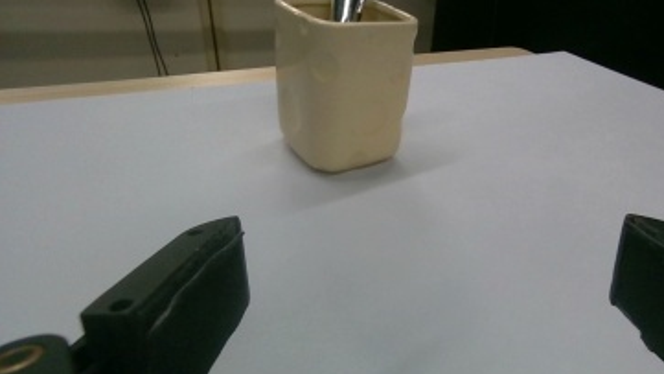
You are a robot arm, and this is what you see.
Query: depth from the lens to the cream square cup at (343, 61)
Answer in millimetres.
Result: roughly 247 millimetres
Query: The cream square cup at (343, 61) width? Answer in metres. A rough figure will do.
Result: roughly 0.10 metres
